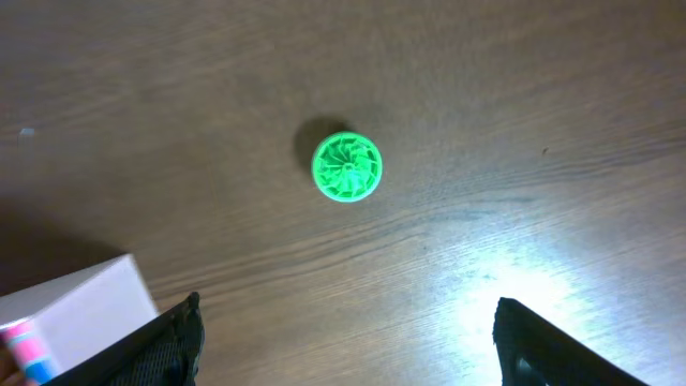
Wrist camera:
What lateral offset separates the green round latticed toy from the gripper's fingertips? -> 0.4 cm to the right.
Work out how far the green round latticed toy is from the camera's viewpoint. -> About 25.5 cm.
